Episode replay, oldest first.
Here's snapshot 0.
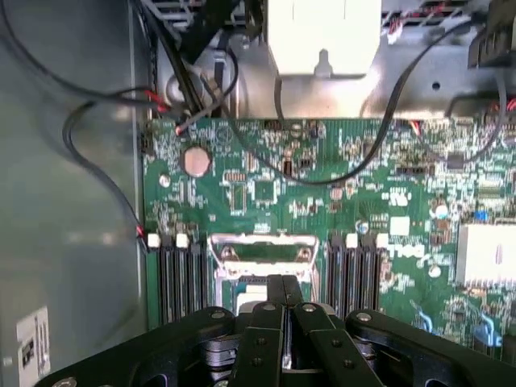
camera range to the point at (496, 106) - 21cm
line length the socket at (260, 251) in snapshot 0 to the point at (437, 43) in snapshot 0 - 19cm
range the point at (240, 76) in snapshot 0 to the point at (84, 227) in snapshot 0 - 15cm
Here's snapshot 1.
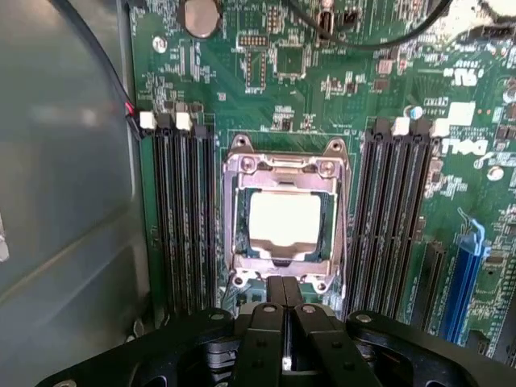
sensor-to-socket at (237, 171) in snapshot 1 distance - 19cm
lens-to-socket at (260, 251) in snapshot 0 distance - 24cm
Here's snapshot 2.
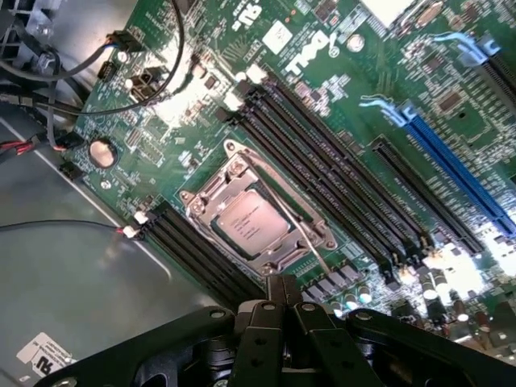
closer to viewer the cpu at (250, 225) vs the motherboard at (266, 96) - the motherboard
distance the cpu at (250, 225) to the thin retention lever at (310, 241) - 4cm
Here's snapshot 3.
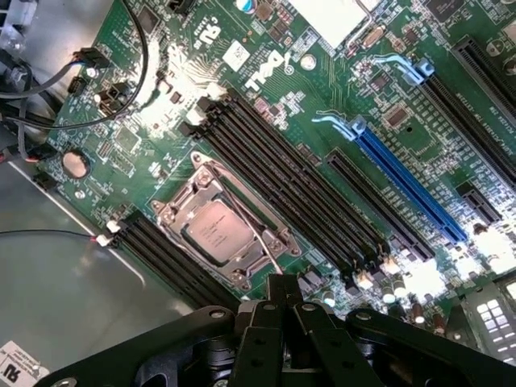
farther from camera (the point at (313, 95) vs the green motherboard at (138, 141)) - the green motherboard at (138, 141)
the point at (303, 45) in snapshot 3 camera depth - 17cm
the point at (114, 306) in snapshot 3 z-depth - 24cm
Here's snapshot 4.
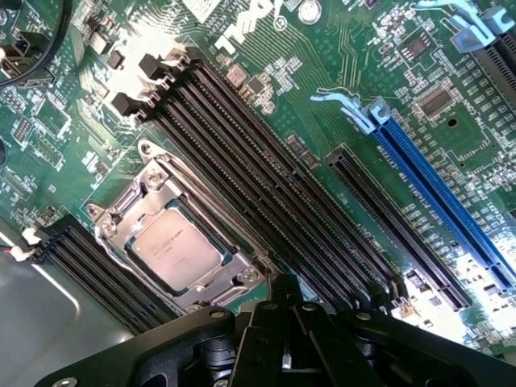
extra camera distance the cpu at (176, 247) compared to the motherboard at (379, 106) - 6cm
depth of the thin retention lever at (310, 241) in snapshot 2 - 22cm
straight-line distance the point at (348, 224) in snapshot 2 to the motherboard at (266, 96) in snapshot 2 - 10cm
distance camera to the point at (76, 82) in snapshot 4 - 15cm
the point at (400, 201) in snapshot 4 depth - 14cm
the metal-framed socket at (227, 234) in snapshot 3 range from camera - 23cm
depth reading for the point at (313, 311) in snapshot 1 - 11cm
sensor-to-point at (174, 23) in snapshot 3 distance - 18cm
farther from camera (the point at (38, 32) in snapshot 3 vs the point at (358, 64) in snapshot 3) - the point at (38, 32) in snapshot 3
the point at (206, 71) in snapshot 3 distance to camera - 19cm
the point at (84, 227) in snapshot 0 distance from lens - 17cm
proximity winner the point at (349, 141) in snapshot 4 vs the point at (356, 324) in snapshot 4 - the point at (356, 324) in snapshot 4
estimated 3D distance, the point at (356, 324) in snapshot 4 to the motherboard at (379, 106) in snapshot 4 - 7cm
